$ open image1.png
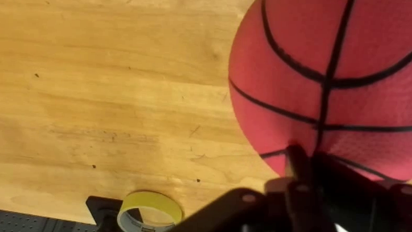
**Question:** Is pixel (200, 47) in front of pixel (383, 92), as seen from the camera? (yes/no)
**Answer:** No.

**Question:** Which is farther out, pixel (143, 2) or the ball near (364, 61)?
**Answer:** Pixel (143, 2).

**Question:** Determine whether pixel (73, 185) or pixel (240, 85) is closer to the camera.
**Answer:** Pixel (240, 85).

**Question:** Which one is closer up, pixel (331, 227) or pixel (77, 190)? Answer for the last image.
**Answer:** Pixel (331, 227).

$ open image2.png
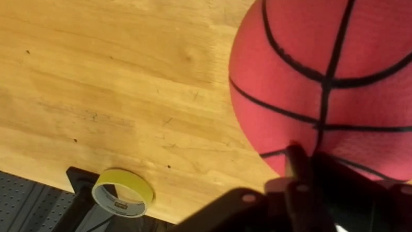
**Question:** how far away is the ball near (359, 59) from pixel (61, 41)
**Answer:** Approx. 35.1cm.

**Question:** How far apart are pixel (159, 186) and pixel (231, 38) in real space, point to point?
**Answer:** Approx. 28.9cm.

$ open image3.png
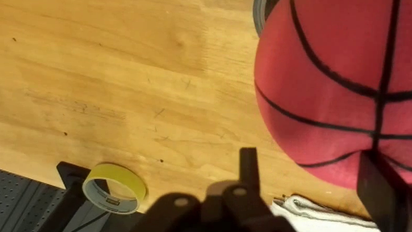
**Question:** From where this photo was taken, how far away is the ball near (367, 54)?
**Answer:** Approx. 14.1cm.

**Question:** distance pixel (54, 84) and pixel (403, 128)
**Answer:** Approx. 41.0cm.

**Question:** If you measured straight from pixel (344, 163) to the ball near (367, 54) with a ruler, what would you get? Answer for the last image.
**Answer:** Approx. 4.9cm.

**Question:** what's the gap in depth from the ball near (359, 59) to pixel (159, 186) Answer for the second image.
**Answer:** Approx. 41.2cm.

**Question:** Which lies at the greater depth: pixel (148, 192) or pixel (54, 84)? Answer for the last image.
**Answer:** Pixel (148, 192).

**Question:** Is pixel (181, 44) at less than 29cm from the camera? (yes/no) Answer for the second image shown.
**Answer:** No.

